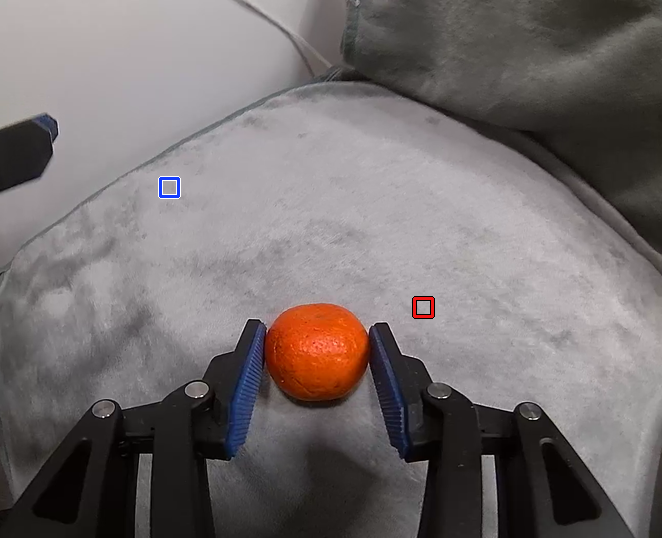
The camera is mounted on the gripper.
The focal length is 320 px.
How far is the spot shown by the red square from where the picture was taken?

~149 mm

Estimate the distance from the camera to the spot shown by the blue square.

~215 mm

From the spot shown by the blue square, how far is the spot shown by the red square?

~198 mm

